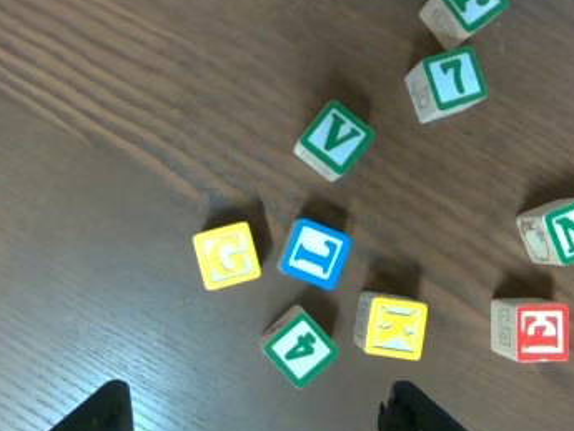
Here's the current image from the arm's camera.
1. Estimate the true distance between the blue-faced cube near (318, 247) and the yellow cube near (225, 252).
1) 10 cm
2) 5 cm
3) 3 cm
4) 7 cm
2
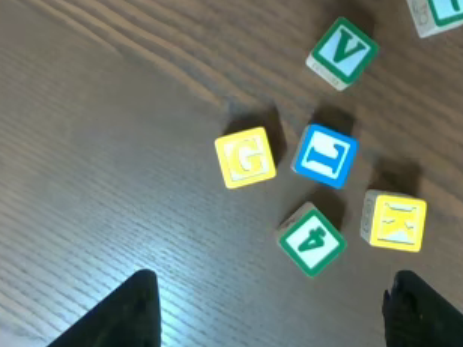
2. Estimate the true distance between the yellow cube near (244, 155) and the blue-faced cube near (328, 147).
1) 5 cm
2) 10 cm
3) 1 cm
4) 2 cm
1
